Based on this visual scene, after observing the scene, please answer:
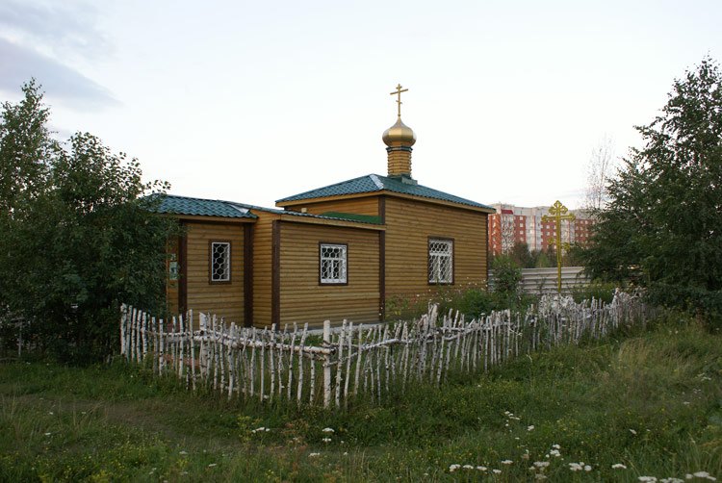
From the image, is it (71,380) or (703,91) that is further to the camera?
(703,91)

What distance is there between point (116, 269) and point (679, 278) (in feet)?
37.0

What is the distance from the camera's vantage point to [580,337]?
34.3 feet

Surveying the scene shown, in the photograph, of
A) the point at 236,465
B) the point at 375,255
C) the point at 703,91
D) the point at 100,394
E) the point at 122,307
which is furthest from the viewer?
the point at 375,255

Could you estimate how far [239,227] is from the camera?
13086 millimetres

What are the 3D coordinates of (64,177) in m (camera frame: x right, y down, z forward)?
(-4.63, -1.00, 8.56)

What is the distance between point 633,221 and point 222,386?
59.2 feet

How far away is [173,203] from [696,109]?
11.6 metres

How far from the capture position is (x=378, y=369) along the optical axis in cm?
622

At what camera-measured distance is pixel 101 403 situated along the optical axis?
251 inches

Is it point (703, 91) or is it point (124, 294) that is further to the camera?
point (703, 91)

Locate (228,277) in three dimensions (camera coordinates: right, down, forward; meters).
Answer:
(-3.09, 0.84, 12.83)

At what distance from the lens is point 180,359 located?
7.24 m

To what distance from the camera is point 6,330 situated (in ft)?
30.4

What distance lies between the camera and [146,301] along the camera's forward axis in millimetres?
8969

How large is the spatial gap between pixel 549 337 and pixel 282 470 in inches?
263

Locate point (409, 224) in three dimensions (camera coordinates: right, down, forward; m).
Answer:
(1.47, -0.51, 16.58)

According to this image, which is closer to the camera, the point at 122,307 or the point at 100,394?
the point at 100,394

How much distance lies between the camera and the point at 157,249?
9.19 meters

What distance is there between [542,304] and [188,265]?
7379 millimetres

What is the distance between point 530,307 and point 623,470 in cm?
535

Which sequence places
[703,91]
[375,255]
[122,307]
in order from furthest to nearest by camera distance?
[375,255], [703,91], [122,307]

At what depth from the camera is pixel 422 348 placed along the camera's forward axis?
692cm
